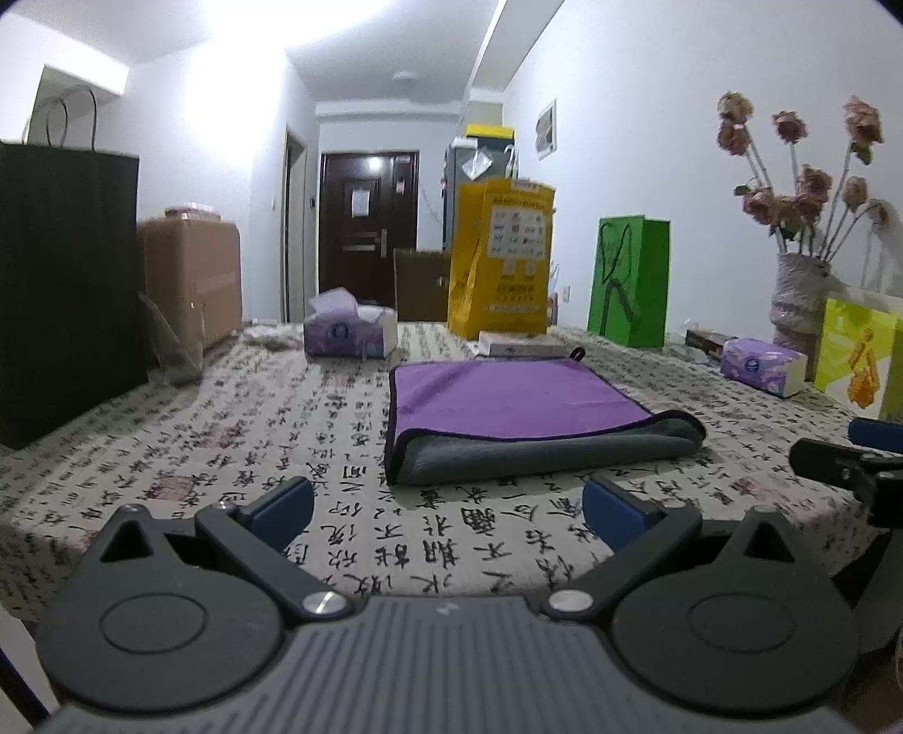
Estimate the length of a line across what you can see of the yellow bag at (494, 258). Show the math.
True span ≈ 19.5 cm
Edge pixels: (450, 256), (549, 261)
Span in pixels = √((549 − 450)² + (261 − 256)²) = 99 px
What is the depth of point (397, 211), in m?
4.58
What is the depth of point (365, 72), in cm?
323.0
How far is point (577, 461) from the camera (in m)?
0.32
